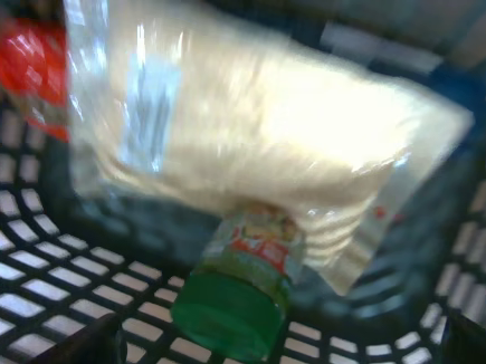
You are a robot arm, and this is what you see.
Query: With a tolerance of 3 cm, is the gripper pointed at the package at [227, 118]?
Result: nope
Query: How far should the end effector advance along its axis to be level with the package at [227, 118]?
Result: 15.8 cm
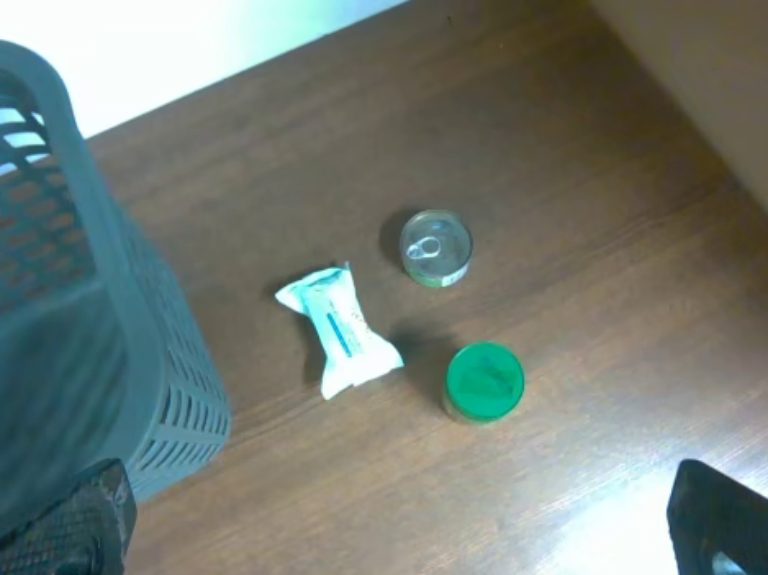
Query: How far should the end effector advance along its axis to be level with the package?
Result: 40.3 cm
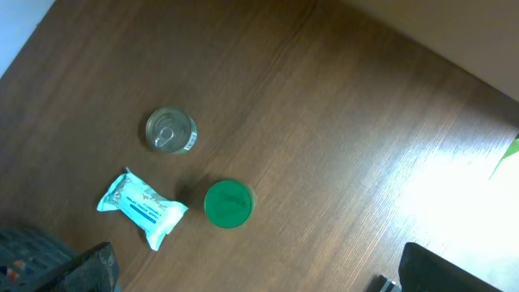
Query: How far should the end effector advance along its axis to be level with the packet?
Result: 28.3 cm
